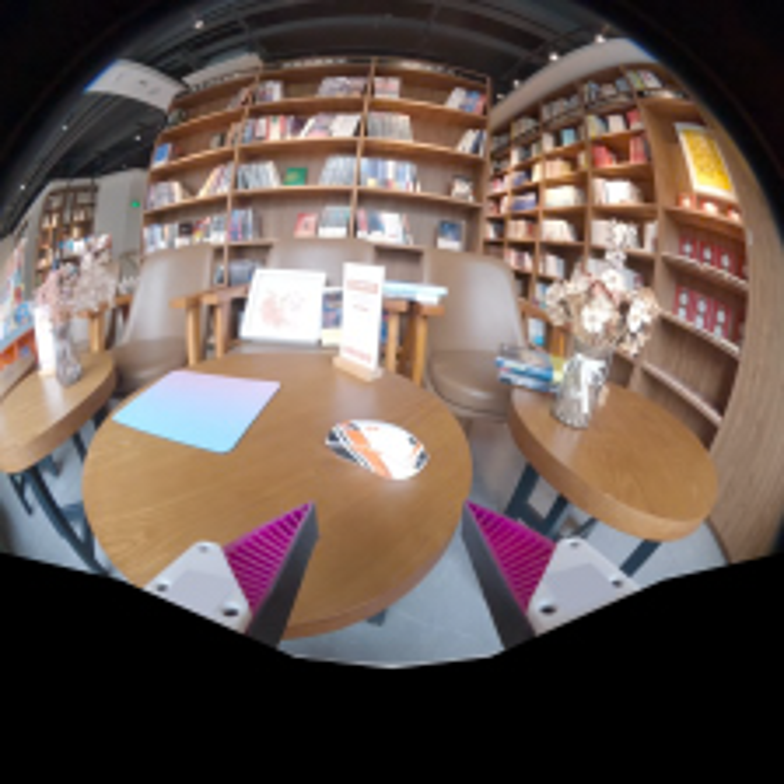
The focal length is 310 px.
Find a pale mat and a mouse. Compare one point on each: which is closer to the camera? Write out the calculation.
Pale mat: pixel (197, 411), depth ≈ 40.1 cm
Mouse: pixel (379, 446), depth ≈ 35.5 cm
Comparison: 35.5 < 40.1
Closer to the camera: mouse
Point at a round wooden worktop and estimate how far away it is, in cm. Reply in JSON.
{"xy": [211, 509], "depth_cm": 25.2}
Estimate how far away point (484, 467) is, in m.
1.31
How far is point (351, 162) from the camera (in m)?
1.54
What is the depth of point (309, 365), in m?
0.61
